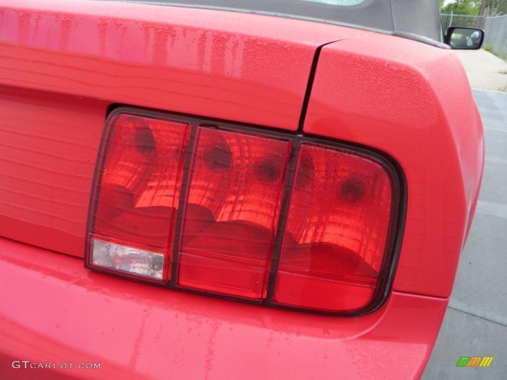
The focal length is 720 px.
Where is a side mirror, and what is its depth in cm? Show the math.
Position in the image: (464, 38)
Endpoints: (445, 37), (483, 39)
Apparent size = √((483 − 445)² + (39 − 37)²) = 38 px
Physical size ≈ 20.0 cm
Distance = focal length × physical size ÷ apparent size = 720 × 20.0 ÷ 38 = 378.9 cm
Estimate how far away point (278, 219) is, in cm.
136.1
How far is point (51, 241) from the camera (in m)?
1.522
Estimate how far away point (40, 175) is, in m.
1.495
